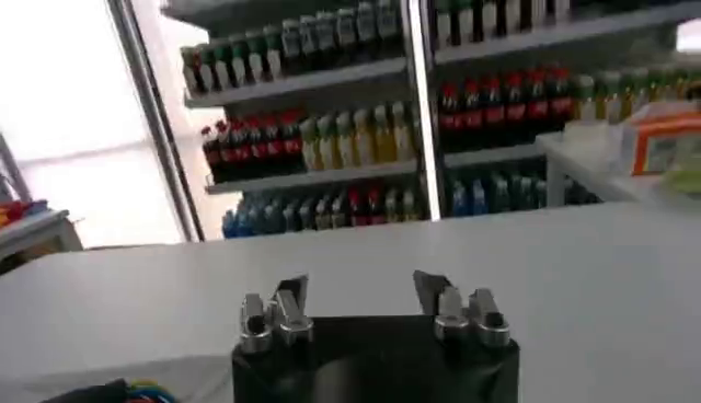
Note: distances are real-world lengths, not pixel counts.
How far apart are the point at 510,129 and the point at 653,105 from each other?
57.5 cm

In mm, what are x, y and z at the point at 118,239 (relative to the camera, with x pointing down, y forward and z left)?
(218, 2540, 1665)

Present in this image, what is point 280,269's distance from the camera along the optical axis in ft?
1.79

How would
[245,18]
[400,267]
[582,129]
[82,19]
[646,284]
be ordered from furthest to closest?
[82,19] → [245,18] → [582,129] → [400,267] → [646,284]

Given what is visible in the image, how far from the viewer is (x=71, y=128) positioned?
2.31 m

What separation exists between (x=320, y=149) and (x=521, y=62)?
2.895ft

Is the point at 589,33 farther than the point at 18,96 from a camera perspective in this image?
No

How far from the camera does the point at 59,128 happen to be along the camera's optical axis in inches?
91.34

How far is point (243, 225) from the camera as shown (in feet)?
5.03

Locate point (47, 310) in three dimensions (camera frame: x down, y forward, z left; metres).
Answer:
(0.157, 0.553, 0.474)

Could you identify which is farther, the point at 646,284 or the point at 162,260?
the point at 162,260

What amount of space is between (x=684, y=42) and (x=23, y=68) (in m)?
3.41

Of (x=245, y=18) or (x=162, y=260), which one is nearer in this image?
(x=162, y=260)

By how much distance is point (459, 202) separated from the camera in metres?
1.34

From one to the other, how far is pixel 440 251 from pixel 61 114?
273.6 cm

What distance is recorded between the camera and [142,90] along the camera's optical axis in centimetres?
209.8

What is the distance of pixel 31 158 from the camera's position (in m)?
2.44

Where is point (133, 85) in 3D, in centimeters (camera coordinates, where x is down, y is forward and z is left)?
(-72.2, 212.1, 130.8)

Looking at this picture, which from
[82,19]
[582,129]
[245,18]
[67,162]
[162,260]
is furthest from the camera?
[67,162]

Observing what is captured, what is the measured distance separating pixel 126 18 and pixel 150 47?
183 mm

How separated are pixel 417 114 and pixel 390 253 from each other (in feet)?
2.45

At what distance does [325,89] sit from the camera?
1.63m

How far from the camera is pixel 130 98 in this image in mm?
2163
